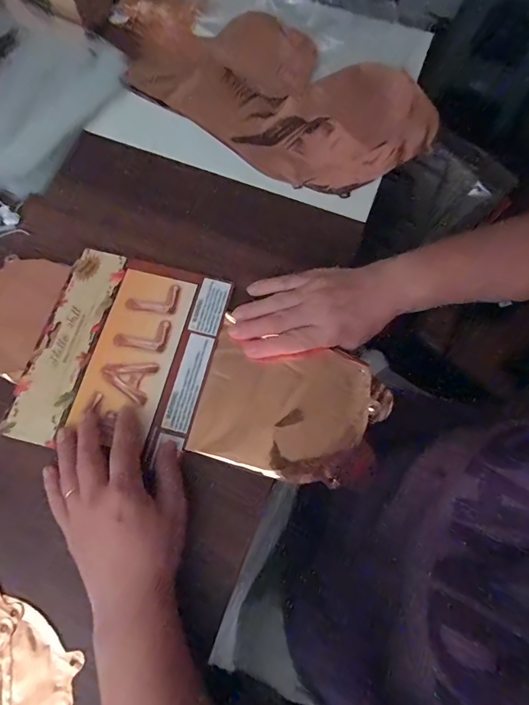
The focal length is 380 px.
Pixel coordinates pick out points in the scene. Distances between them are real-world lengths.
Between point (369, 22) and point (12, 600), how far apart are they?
78.2 cm

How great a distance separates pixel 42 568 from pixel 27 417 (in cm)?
12.3

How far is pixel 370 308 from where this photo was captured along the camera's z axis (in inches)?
13.91

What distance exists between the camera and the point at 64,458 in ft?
1.026

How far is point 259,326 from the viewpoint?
1.168 feet

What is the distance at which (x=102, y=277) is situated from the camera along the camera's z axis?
0.379 meters

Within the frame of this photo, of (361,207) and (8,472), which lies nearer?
(8,472)

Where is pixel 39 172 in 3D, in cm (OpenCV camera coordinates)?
(-25.3, -20.4, 41.9)

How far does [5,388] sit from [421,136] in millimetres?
524

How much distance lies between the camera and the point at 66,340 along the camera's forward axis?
0.359 metres

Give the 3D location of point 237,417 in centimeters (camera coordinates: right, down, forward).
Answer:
(-2.5, 5.8, 35.0)

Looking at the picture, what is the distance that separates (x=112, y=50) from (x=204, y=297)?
361mm

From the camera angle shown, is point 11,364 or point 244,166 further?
point 244,166

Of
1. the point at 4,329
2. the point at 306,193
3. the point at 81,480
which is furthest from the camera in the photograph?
the point at 306,193

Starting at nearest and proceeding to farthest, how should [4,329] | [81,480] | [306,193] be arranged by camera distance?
[81,480] < [4,329] < [306,193]

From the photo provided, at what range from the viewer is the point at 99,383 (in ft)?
1.136

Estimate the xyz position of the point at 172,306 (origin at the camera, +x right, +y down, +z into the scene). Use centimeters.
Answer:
(-9.0, -4.6, 37.0)

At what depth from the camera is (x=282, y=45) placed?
481 mm

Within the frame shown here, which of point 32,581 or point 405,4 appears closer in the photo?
point 32,581

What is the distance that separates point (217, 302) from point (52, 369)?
165 millimetres

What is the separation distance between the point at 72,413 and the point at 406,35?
25.98 inches

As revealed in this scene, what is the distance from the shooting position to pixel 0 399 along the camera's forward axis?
342 mm

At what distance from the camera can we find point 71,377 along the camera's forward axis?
349 millimetres
